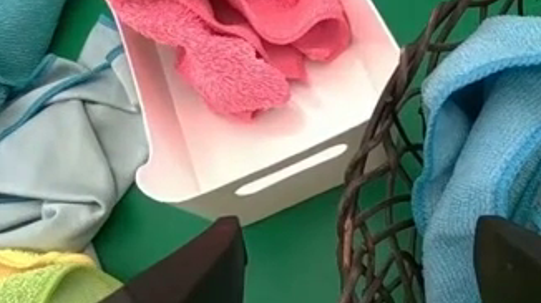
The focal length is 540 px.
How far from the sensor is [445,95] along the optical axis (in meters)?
0.19

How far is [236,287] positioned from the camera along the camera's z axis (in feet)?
0.31

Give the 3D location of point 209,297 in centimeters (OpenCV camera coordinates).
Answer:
(-0.9, 2.1, 7.9)

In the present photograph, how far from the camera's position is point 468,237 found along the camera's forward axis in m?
0.19

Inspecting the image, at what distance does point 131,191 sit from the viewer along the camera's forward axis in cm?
35.1

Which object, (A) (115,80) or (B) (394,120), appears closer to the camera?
(B) (394,120)

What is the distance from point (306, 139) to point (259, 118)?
0.04 meters

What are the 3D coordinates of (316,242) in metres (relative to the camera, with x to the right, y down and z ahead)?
(0.027, 0.052, 0.305)

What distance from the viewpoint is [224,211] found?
0.28 m

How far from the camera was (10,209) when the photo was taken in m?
0.35

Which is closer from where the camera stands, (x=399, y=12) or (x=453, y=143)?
(x=453, y=143)

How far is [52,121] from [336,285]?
0.694 ft

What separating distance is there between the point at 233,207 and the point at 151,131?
0.06m

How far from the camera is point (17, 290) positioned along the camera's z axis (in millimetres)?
284

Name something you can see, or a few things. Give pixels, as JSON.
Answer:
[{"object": "round black wire basket", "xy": [442, 28]}]

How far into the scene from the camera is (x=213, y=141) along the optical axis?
1.123 feet

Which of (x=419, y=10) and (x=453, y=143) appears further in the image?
(x=419, y=10)

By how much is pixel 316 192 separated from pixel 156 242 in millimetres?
103
